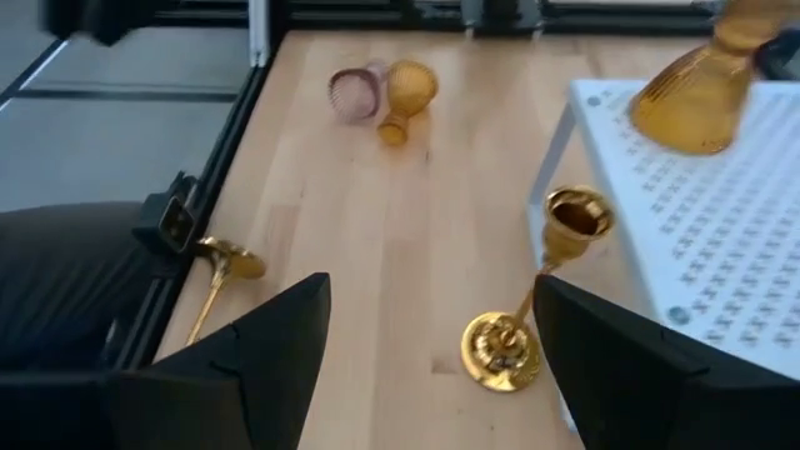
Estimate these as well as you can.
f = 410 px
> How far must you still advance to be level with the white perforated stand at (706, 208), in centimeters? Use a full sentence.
The white perforated stand at (706, 208) lies ahead of the gripper tips, along the gripper axis, by 13.2 cm.
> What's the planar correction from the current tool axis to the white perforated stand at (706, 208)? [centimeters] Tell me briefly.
It's 17.4 cm to the right and 2.1 cm down.
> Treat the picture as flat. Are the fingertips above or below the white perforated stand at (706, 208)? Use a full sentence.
In the picture, the fingertips are below the white perforated stand at (706, 208).
